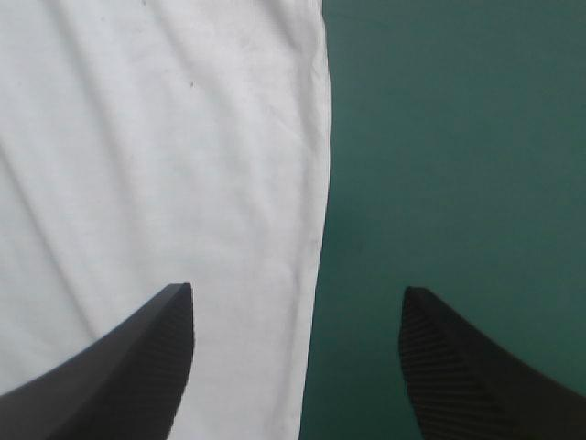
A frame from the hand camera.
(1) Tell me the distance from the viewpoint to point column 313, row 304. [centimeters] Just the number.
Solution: 27.9
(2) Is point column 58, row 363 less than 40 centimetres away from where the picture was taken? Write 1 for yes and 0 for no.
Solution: 1
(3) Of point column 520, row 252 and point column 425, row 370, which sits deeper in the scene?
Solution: point column 520, row 252
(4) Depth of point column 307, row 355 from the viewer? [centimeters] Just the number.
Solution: 28.0
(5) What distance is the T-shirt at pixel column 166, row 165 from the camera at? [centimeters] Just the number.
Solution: 26.9
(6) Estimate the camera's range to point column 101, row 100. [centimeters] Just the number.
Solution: 26.6
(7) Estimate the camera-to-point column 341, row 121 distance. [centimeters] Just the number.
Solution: 27.1
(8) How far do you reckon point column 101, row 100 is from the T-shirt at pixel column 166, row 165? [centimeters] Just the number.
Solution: 5.3
